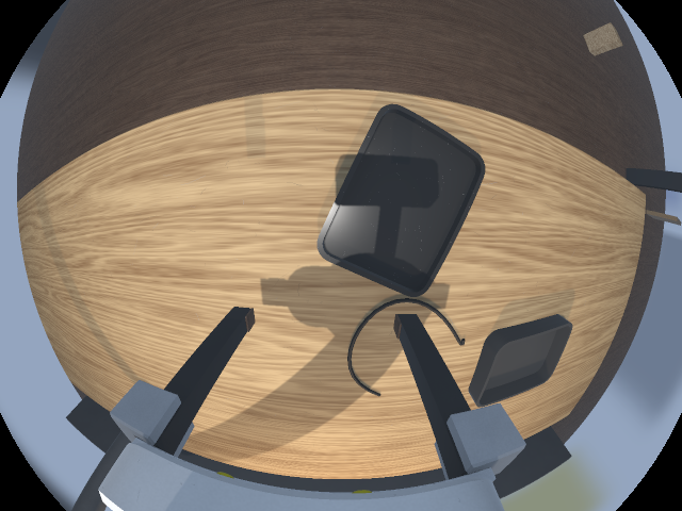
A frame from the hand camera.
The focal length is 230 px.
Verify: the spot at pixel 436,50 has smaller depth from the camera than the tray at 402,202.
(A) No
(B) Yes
(A)
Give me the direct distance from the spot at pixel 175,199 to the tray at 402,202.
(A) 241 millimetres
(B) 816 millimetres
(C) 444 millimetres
(A)
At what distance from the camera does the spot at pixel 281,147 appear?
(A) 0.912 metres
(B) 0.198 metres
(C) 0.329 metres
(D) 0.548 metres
(B)
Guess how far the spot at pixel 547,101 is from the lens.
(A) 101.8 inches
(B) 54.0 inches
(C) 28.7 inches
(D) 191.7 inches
(C)
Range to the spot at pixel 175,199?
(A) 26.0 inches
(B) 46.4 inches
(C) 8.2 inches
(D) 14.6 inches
(C)
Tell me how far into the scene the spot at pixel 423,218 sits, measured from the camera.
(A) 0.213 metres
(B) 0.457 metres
(A)
